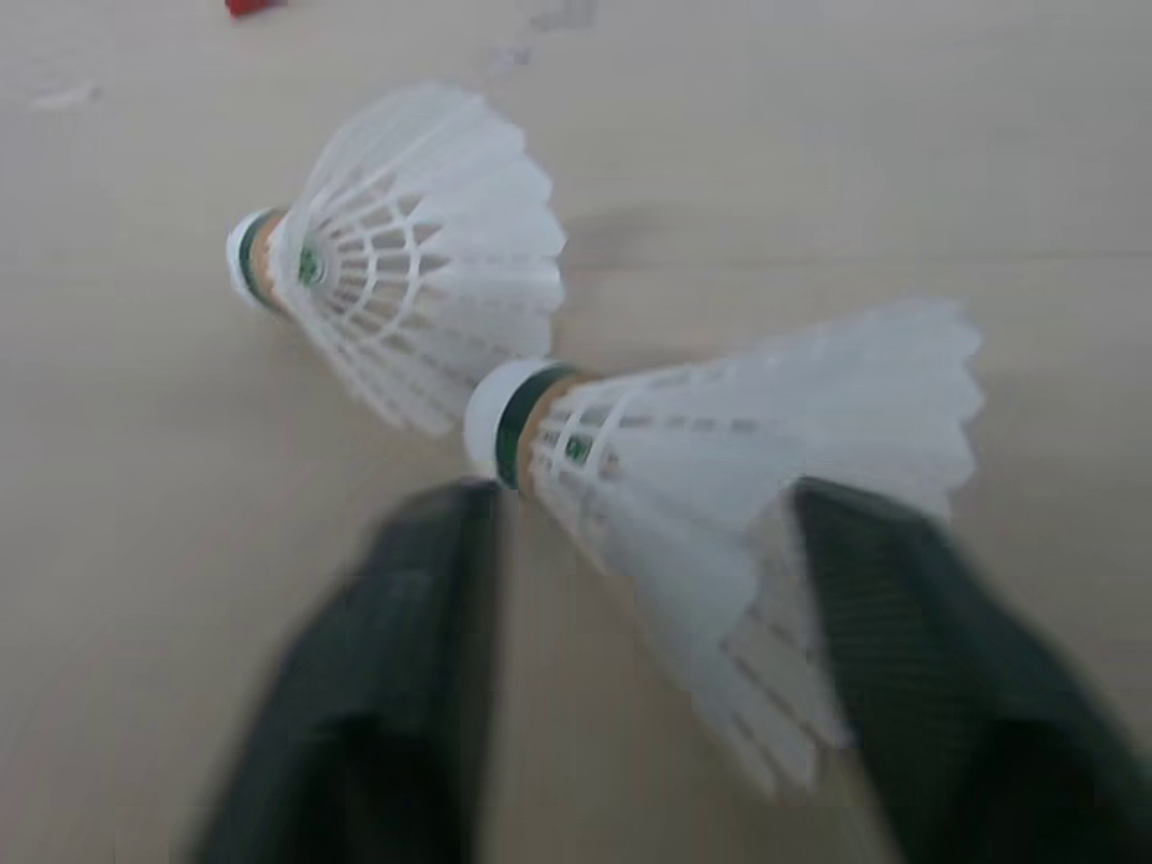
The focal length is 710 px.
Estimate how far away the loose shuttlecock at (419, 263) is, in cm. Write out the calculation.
Actual span ≈ 6.4 cm
Edges: (322, 354), (532, 159)
Span in pixels = sqrt((532 - 322)^2 + (354 - 159)^2) = 287 px
Depth = focal length * actual span / span in pixels = 710 * 6.4 / 287 = 15.8 cm
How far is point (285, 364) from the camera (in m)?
0.161
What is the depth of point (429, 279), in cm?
16.1
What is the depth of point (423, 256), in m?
0.163
